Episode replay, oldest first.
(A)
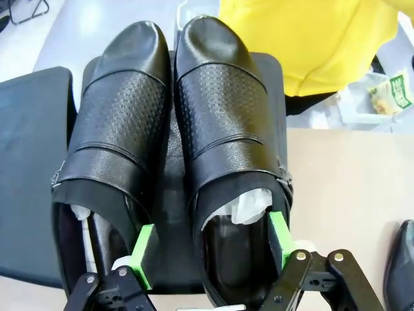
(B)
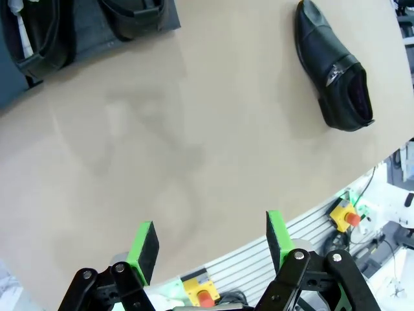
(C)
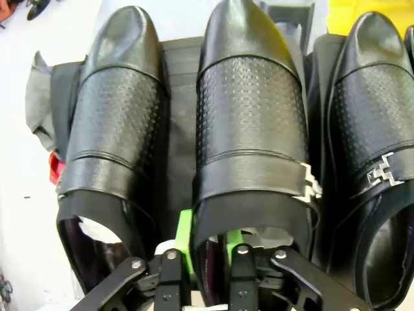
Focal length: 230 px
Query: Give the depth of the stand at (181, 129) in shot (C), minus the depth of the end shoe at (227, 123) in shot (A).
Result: 0.059 metres
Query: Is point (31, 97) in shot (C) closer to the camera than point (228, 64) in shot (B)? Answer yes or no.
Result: no
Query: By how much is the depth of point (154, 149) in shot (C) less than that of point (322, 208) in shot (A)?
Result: 0.136 metres
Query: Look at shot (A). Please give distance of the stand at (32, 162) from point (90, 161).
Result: 0.142 metres
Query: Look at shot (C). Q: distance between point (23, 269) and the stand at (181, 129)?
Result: 2.002 metres
